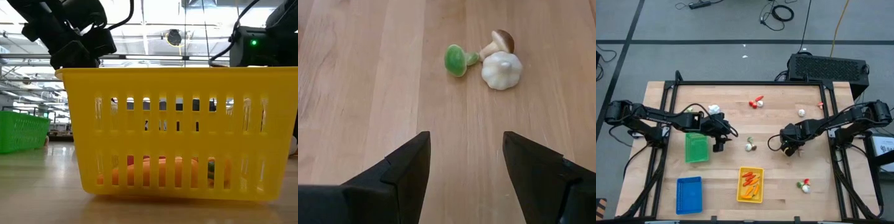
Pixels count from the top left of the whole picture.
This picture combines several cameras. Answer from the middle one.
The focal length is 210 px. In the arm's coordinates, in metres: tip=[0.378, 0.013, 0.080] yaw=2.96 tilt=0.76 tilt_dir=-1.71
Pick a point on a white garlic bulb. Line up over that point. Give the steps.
White garlic bulb: at (501, 70)
Going straight down, the gripper lands at: (464, 167)
Error right in the picture ≈ 0.035 m
Error up in the picture ≈ 0.081 m
Picture right, in the arm's axes = (cos(yaw), sin(yaw)) = (cos(2.96), sin(2.96)) = (-0.984, 0.181)
Picture up, in the arm's axes = (-sin(yaw), cos(yaw)) = (-0.181, -0.984)
Move = error right × picture right + error up × picture up = 0.035 × (-0.984, 0.181) + 0.081 × (-0.181, -0.984) = (-0.049, -0.073) m
Goal = tip + move = (0.378, 0.013) + (-0.049, -0.073) = (0.329, -0.060) m
Length of the move = √((-0.049)² + (-0.073)²) = 0.088 m
Lined up before the move (within 0.02 m)? 0.088 ≥ 0.02, so no
